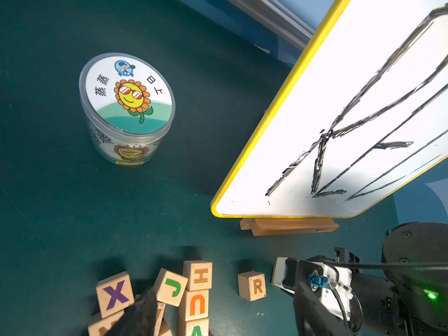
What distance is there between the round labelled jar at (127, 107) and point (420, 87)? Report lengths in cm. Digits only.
25.9
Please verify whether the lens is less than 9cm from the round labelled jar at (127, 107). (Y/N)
N
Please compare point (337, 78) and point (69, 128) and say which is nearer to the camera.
point (337, 78)
